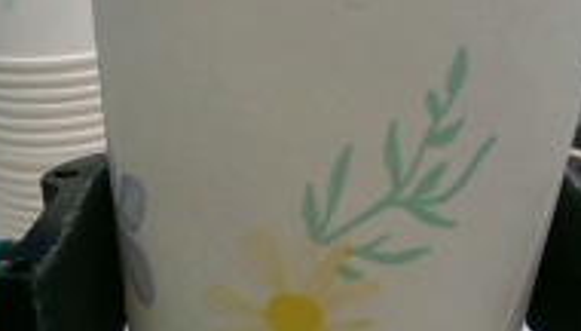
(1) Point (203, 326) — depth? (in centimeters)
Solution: Point (203, 326) lies at roughly 7cm from the camera.
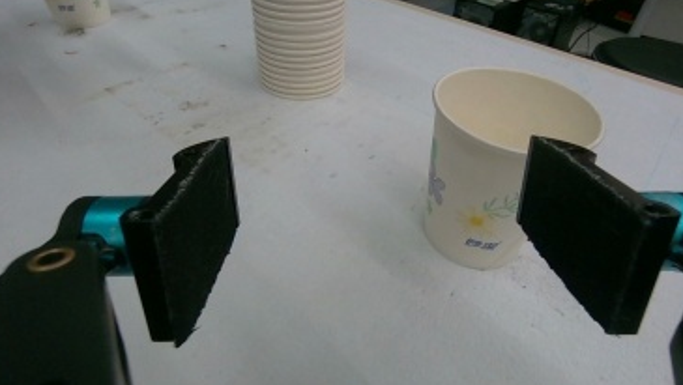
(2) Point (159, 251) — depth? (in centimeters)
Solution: Point (159, 251) lies at roughly 7cm from the camera.
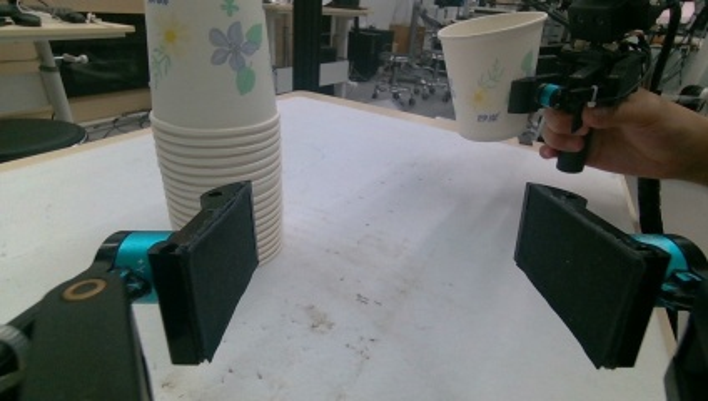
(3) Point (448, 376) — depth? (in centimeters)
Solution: Point (448, 376) lies at roughly 18cm from the camera.
